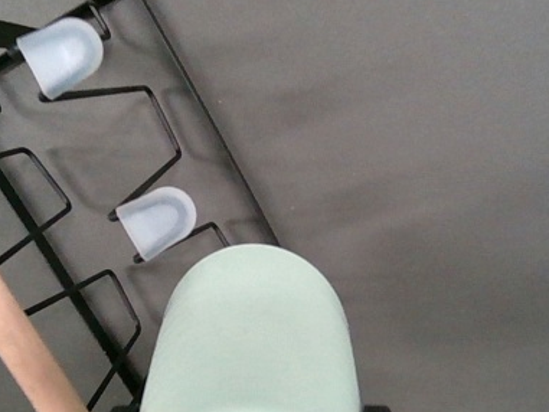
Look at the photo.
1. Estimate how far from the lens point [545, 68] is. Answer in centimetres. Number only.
33
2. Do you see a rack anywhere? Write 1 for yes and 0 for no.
1
